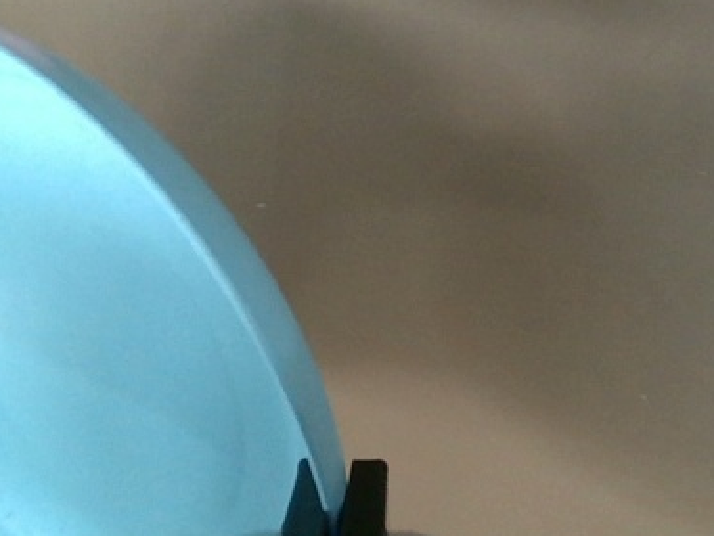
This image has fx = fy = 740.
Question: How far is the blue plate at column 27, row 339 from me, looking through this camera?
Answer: Around 181 mm.

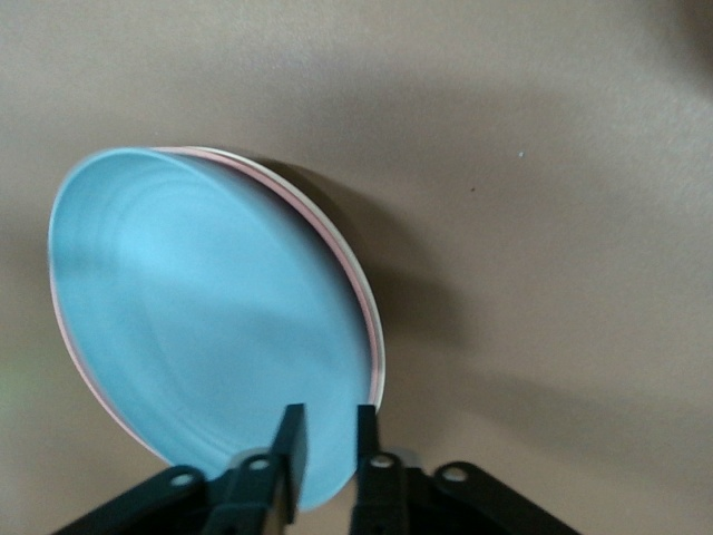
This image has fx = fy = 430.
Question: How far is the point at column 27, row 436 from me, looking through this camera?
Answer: Around 385 mm.

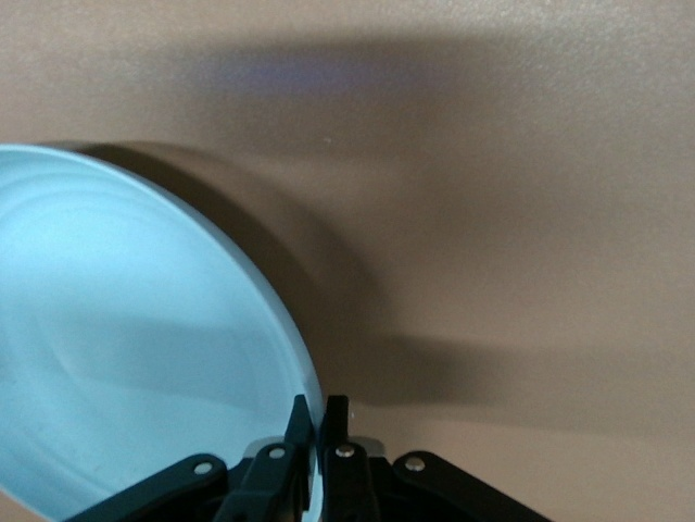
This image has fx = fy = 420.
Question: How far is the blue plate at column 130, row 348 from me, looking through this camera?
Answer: Around 182 mm.

